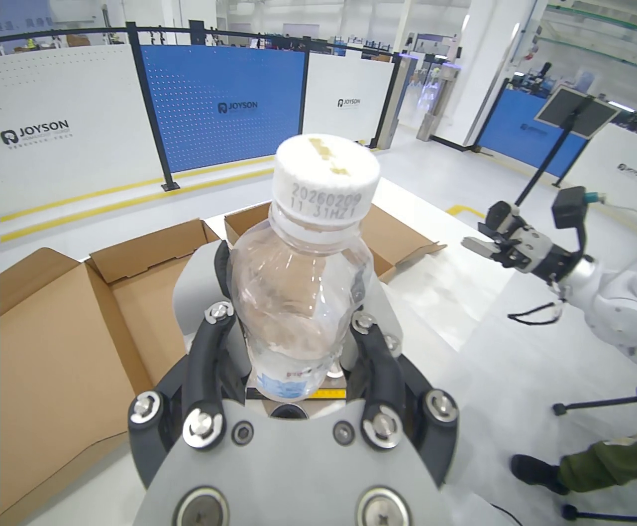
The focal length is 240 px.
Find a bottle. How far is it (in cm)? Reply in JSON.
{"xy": [304, 265], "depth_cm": 9.0}
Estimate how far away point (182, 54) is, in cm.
166.6
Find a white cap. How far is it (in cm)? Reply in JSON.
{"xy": [326, 178], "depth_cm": 6.7}
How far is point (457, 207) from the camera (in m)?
2.601
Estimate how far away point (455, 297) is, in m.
0.528
